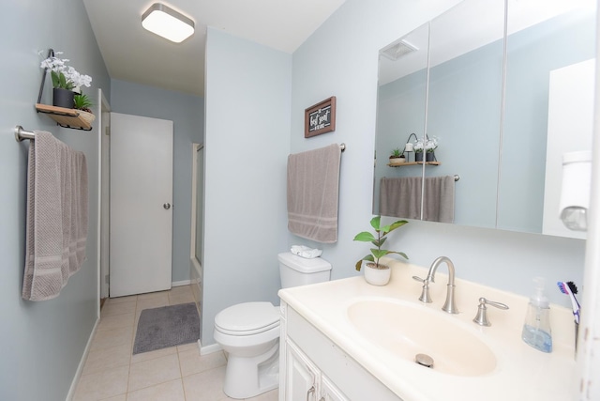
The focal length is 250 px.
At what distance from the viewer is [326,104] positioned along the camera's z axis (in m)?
1.63

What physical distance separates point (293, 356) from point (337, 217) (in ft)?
2.60

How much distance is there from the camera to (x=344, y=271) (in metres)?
1.53

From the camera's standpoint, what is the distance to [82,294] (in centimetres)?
172

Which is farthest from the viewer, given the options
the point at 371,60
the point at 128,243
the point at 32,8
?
the point at 128,243

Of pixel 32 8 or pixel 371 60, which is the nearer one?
pixel 32 8

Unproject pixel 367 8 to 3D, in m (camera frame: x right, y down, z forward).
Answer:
(0.37, -1.03, 1.37)

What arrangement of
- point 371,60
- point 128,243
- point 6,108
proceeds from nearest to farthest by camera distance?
1. point 6,108
2. point 371,60
3. point 128,243

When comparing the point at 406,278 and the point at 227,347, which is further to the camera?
the point at 227,347

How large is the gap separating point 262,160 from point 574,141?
5.59 ft

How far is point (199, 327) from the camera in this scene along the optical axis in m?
2.24

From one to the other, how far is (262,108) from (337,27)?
0.76 m

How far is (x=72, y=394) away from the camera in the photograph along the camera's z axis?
145 centimetres

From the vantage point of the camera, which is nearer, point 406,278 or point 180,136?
point 406,278

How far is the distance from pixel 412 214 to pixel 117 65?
3007 mm

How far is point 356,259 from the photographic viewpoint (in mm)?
1434

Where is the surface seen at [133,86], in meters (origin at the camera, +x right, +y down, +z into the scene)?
(-1.93, -1.31, 2.93)

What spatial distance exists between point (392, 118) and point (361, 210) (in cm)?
50

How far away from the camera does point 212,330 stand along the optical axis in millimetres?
1894

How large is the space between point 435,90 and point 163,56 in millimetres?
2350

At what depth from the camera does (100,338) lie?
205 centimetres

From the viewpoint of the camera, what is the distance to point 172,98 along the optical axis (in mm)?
3127

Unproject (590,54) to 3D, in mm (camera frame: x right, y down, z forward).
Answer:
(753, -377, 657)
